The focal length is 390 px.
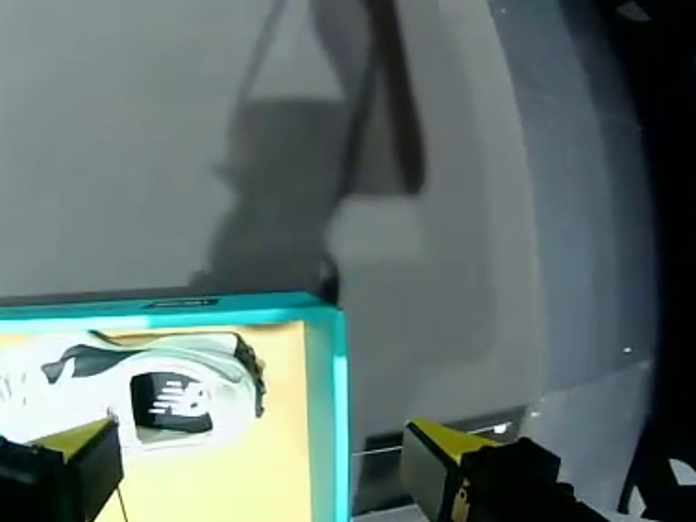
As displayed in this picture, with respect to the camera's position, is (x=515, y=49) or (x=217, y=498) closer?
(x=217, y=498)

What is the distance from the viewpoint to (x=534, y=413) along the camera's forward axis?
441mm

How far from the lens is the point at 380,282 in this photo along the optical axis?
1.281 ft

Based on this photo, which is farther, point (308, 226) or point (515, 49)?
point (515, 49)

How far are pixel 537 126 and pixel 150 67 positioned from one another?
466 millimetres

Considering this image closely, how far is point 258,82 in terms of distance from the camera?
1.199 ft

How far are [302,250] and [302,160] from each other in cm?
8.9

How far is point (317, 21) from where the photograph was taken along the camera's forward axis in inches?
15.03

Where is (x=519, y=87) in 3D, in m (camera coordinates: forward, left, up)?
(0.446, -0.233, 0.226)

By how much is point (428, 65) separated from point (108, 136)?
359 millimetres

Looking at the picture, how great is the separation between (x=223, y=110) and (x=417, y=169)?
207mm

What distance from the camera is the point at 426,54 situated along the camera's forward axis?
1.352 feet

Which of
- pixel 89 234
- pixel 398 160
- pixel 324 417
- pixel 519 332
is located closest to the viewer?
pixel 324 417

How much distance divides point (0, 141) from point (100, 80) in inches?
5.49

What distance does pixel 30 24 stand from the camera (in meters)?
0.298

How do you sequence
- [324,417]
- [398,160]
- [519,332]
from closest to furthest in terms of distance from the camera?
[324,417], [398,160], [519,332]

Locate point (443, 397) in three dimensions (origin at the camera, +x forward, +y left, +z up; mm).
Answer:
(407, -109, -147)

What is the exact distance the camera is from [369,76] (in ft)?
1.293

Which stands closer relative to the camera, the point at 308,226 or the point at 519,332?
the point at 308,226

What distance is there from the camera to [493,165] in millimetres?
428

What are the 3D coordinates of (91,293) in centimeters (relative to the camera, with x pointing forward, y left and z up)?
(32.2, 24.7, -2.9)

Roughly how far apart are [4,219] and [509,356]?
59.3 centimetres

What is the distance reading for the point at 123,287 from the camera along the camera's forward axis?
33.0 cm
